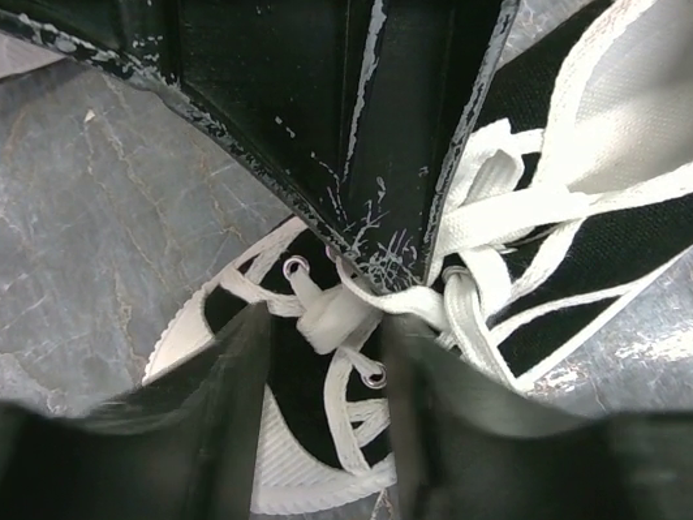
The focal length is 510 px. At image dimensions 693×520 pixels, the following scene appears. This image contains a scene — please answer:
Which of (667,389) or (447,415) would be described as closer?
(447,415)

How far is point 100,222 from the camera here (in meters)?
0.224

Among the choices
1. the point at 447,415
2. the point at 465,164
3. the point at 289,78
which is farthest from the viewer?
the point at 465,164

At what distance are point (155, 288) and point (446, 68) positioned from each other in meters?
0.162

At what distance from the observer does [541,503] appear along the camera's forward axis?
0.045 metres

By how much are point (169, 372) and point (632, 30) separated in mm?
157

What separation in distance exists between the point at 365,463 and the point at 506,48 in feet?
0.525

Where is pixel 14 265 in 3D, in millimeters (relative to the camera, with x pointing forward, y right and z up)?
(230, -153, -2)

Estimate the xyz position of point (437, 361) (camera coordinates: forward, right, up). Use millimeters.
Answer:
(102, 18, -20)

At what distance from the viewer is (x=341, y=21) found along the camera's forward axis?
0.093 m

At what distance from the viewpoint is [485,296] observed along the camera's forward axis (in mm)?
130

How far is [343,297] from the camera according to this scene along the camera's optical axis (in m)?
0.151

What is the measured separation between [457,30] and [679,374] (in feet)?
0.494

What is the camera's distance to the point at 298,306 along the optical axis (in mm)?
158

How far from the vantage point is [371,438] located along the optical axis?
0.160 meters

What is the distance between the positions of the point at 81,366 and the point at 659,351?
230 millimetres

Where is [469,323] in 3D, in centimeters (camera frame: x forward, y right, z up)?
(13.0, 3.1, -1.6)

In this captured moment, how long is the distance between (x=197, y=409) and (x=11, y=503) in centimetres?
4.0

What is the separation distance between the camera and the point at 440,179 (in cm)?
11.5

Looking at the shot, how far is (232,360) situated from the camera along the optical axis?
0.328 ft

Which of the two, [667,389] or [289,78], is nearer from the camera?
[289,78]

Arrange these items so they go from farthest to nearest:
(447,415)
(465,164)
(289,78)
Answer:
(465,164) > (289,78) > (447,415)

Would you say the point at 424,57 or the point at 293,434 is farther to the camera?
the point at 293,434
